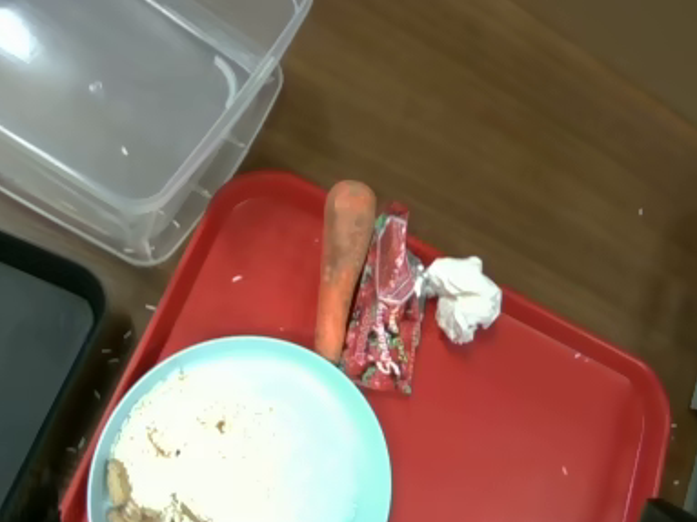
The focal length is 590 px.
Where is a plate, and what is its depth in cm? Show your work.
Location: (244, 446)
Edge pixels: (88, 491), (390, 491)
Apparent size = 390 - 88 = 302 px
True size ≈ 18.4 cm
Depth = focal length × true size / apparent size = 590 × 18.4 / 302 = 35.9 cm
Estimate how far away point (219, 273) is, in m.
0.398
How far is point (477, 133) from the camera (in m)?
0.498
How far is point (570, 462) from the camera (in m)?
0.463
